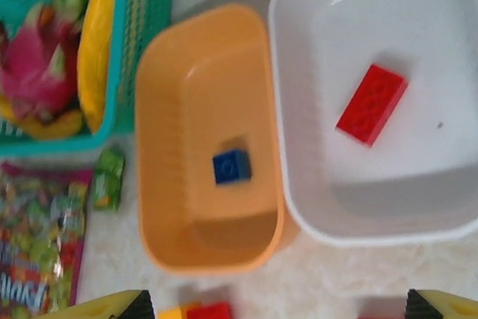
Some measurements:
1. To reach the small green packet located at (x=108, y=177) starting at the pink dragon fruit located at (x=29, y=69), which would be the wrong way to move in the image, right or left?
Left
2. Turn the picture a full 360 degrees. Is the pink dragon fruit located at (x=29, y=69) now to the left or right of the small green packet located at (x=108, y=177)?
Left
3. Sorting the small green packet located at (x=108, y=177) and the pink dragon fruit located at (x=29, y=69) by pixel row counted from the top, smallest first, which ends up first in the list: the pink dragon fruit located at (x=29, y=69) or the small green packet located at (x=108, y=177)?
The pink dragon fruit
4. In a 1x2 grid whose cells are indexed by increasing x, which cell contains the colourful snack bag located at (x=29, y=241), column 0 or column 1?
Column 0
